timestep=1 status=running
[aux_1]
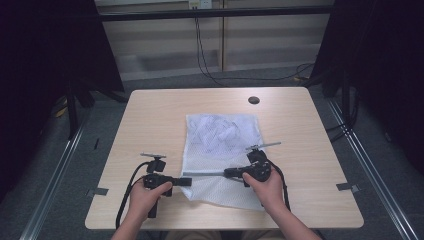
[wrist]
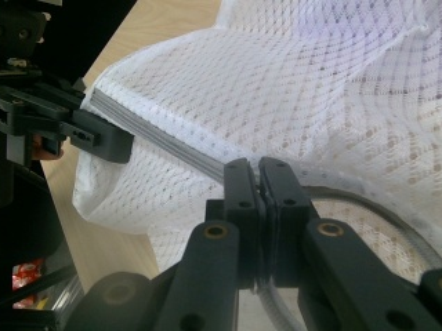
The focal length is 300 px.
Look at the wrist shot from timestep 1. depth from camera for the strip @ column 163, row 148 142 millimeters
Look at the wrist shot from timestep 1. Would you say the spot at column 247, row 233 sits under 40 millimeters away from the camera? no
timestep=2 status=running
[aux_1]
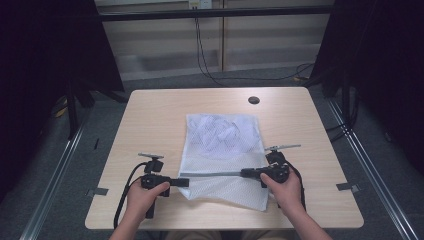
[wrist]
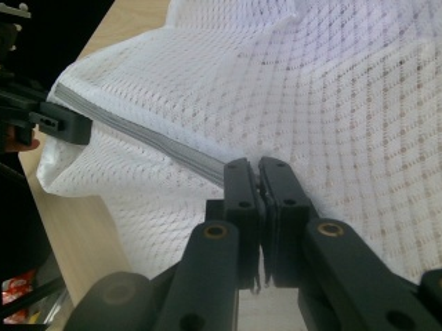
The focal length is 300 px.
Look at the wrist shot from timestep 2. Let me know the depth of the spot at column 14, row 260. 1258 millimeters
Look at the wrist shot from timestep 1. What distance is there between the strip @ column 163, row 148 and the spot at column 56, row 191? 264 millimeters
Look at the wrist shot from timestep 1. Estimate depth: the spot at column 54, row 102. 156 millimeters
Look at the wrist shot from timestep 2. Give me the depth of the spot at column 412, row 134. 103 millimeters
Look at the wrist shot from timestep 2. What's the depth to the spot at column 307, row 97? 148 millimeters
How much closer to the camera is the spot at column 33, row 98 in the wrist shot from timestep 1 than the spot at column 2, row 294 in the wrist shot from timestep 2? 1174 millimeters
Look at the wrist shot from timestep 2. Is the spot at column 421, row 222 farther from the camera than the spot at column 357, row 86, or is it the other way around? the spot at column 357, row 86
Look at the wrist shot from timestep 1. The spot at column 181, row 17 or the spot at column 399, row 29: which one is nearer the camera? the spot at column 399, row 29
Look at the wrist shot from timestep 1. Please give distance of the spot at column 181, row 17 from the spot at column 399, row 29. 245 millimeters
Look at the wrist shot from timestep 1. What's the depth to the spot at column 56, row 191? 347 millimeters
